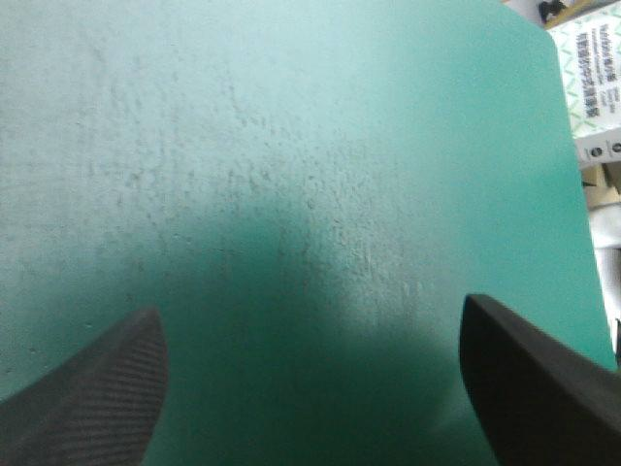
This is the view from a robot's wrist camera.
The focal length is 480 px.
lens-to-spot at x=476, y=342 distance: 108 millimetres.
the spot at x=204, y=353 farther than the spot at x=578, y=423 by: 52 millimetres.
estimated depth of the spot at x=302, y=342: 140 millimetres.
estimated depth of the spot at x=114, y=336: 98 millimetres.
